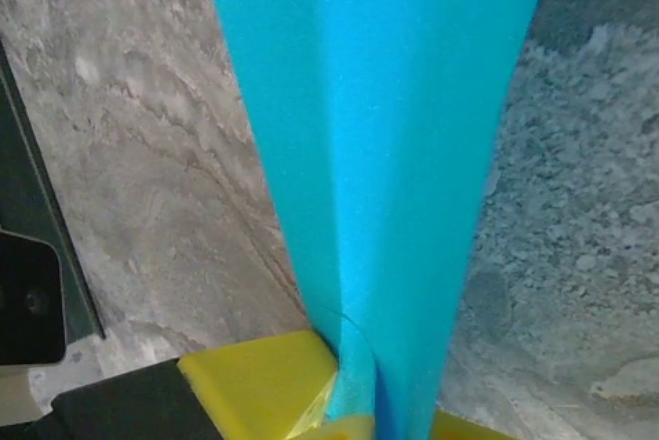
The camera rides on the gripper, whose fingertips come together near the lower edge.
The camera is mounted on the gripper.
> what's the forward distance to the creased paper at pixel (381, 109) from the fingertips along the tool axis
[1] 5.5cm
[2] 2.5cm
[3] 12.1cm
[2]
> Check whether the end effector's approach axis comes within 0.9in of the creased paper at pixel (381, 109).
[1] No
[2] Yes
[1]
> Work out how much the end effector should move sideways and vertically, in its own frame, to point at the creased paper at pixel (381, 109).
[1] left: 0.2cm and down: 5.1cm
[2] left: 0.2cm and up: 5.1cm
[2]
